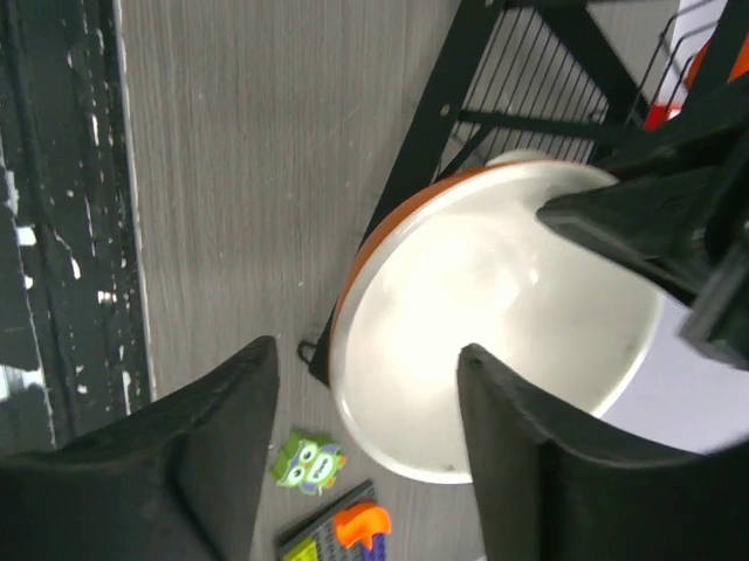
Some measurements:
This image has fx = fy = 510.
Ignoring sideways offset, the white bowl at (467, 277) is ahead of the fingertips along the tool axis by 5 centimeters.
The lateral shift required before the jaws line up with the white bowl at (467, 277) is 4 centimeters to the right.
